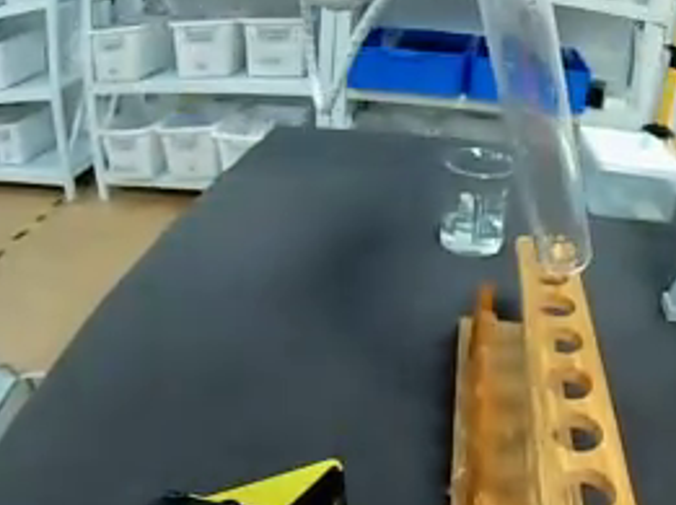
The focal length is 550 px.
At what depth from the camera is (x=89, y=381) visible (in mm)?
363

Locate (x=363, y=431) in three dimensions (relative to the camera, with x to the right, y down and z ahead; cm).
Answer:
(1.1, 10.5, 31.5)

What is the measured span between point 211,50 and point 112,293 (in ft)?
5.970

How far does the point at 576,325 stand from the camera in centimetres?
25.1

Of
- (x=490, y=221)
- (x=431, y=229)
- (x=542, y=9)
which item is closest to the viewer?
(x=542, y=9)

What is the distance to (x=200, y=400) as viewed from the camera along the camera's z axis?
34.6 centimetres

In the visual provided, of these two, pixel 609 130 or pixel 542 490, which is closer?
pixel 542 490

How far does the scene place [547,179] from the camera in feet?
0.503

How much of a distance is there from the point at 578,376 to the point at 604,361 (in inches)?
5.80

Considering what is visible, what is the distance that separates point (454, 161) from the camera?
1.551 ft

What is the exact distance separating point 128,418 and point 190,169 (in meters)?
2.030

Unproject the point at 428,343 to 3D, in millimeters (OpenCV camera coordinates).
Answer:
(63, 64, 382)

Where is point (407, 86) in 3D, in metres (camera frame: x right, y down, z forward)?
(0.219, -0.575, 1.847)

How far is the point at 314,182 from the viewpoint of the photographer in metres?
0.638

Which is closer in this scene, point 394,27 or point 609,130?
point 609,130

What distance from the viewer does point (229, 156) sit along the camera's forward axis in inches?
84.64

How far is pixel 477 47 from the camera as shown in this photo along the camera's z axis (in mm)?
1978

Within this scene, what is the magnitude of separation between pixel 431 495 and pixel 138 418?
194mm

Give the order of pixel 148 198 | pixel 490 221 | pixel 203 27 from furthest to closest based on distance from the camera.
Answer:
1. pixel 148 198
2. pixel 203 27
3. pixel 490 221

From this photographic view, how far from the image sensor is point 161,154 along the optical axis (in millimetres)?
2298

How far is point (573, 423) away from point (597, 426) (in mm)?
10

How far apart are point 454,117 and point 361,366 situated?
186.0cm

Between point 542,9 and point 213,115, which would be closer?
point 542,9
